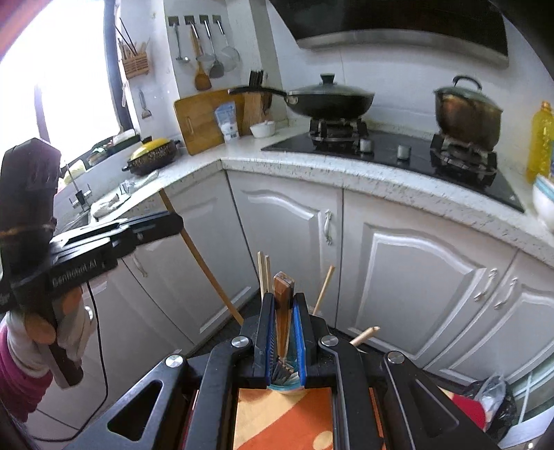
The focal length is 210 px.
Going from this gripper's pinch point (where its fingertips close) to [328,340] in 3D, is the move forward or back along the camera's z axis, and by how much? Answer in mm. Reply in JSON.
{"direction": "back", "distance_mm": 51}

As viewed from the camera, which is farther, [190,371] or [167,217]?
[167,217]

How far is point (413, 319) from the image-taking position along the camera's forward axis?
527 mm

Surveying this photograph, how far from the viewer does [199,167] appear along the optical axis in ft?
2.08

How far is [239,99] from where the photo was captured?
878 millimetres

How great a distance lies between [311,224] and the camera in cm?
60.2

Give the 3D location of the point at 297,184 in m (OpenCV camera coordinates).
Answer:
(0.049, -0.161, 0.544)

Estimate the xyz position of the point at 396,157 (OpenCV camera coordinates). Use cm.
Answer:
(28.8, -21.6, 43.1)

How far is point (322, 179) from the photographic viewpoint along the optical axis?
0.46 metres

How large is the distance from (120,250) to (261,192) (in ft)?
1.91

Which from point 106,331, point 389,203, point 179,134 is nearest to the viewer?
point 389,203

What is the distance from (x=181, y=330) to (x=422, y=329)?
0.92 metres

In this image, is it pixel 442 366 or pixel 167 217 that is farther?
pixel 442 366

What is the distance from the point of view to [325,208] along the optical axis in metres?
0.53

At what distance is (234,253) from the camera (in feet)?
2.97

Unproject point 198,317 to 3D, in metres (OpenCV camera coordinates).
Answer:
(-0.354, 0.317, 0.856)

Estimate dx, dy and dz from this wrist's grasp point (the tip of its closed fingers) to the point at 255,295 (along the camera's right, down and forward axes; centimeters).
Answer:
(-12.8, 22.8, 98.1)

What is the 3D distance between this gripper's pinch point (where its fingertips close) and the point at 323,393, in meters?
0.31

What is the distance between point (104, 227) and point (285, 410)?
15.24 inches

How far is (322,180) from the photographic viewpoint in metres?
0.46

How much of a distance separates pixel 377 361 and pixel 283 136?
2.859 feet

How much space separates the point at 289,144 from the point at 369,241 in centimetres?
39.2

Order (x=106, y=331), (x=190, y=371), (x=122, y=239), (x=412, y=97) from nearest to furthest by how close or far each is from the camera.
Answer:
(x=190, y=371) < (x=122, y=239) < (x=106, y=331) < (x=412, y=97)

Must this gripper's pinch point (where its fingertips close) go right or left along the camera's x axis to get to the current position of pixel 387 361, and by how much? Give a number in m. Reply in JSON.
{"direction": "right", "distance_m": 0.038}

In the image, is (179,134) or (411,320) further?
(179,134)

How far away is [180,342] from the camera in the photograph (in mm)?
820

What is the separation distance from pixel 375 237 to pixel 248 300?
778mm
